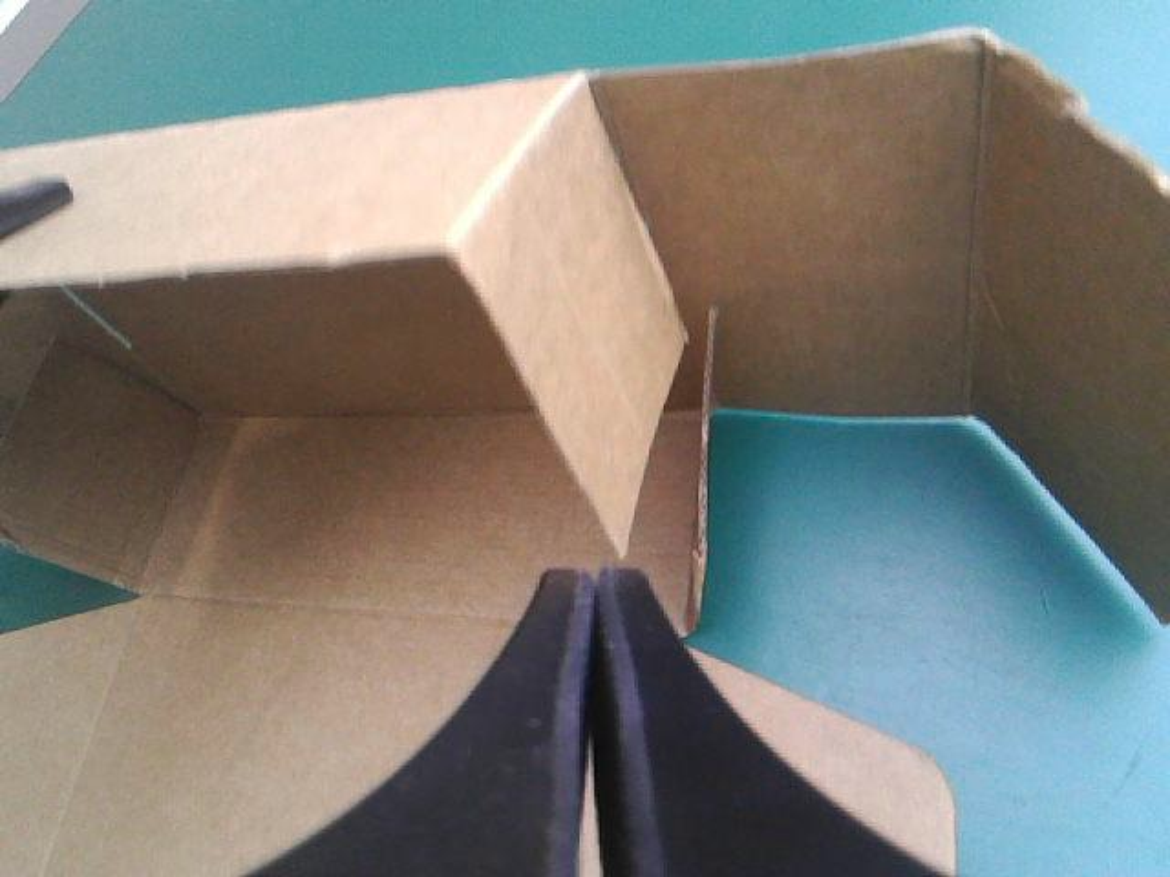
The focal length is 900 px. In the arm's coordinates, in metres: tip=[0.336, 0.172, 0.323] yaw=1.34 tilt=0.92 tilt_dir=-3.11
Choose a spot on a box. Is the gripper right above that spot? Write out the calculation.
Box: at (351, 366)
Going straight down, the gripper lands at: (794, 811)
Offset right in the picture ~ -0.171 m
Offset up in the picture ~ 0.176 m
Picture right, in the arm's axes = (cos(yaw), sin(yaw)) = (cos(1.34), sin(1.34)) = (0.229, 0.973)
Picture up, in the arm's axes = (-sin(yaw), cos(yaw)) = (-0.973, 0.229)
Move = offset right * picture right + offset up * picture up = -0.171 * (0.229, 0.973) + 0.176 * (-0.973, 0.229) = (-0.210, -0.126) m
Goal = tip + move = (0.336, 0.172) + (-0.210, -0.126) = (0.126, 0.046) m
Length of the move = sqrt((-0.210)**2 + (-0.126)**2) = 0.245 m
Lined up (within 0.02 m)? 0.245 >= 0.02, so no
